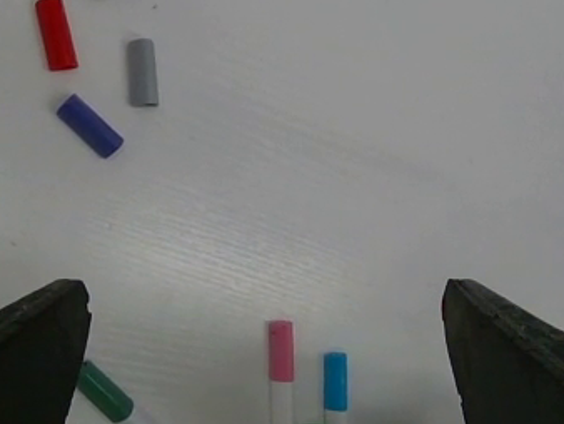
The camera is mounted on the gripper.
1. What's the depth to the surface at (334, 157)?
I'd estimate 362 mm.
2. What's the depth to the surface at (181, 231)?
I'd estimate 316 mm.
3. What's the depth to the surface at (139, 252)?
I'd estimate 305 mm.
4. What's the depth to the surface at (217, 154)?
I'd estimate 327 mm.
